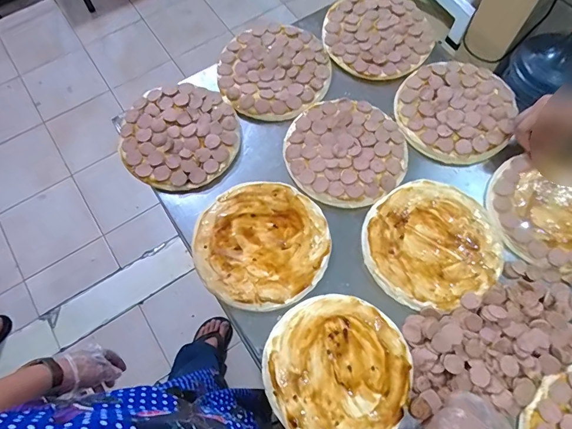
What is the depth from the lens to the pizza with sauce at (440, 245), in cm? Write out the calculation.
Edge pixels: (362, 245), (502, 245)
Real span across the view ≈ 21.6 cm
Span in the image = 502 - 362 = 140 px
Focal length ≈ 390 px
Distance = focal length · real span / span in the image = 390 · 21.6 / 140 = 60.2 cm
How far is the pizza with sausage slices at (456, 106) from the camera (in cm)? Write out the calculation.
Edge pixels: (393, 113), (518, 113)
Real span across the view ≈ 21.8 cm
Span in the image = 518 - 393 = 125 px
Distance = focal length · real span / span in the image = 390 · 21.8 / 125 = 68.0 cm
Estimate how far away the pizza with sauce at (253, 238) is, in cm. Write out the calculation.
Edge pixels: (191, 246), (331, 246)
Real span across the view ≈ 21.4 cm
Span in the image = 331 - 191 = 140 px
Distance = focal length · real span / span in the image = 390 · 21.4 / 140 = 59.6 cm
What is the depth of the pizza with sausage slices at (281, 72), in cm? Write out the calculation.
Edge pixels: (217, 72), (331, 72)
Real span across the view ≈ 21.2 cm
Span in the image = 331 - 217 = 114 px
Distance = focal length · real span / span in the image = 390 · 21.2 / 114 = 72.5 cm
